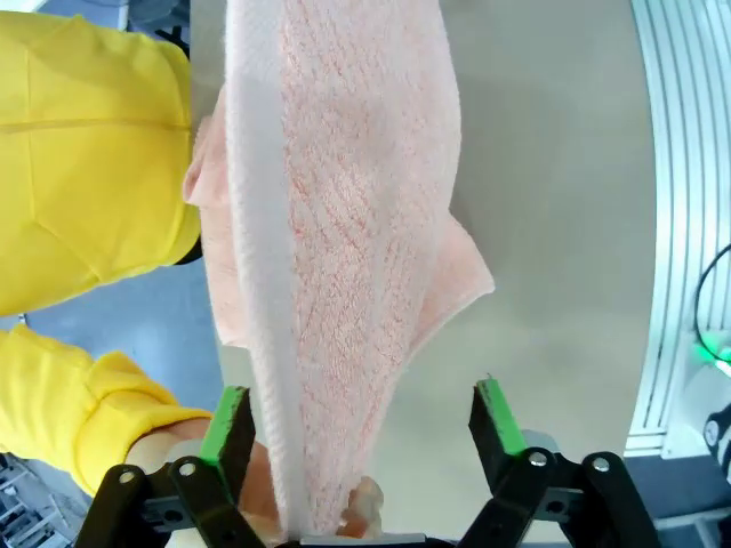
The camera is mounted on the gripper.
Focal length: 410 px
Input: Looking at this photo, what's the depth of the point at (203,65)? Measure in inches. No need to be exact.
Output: 20 inches.
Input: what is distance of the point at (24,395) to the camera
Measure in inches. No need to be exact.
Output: 9 inches.
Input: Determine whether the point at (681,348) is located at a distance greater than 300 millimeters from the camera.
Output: Yes.
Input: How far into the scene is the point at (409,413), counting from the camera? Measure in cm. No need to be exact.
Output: 53 centimeters.
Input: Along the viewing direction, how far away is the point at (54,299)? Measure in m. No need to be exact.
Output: 0.40 meters.
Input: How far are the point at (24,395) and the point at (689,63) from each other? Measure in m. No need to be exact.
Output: 0.88 meters.
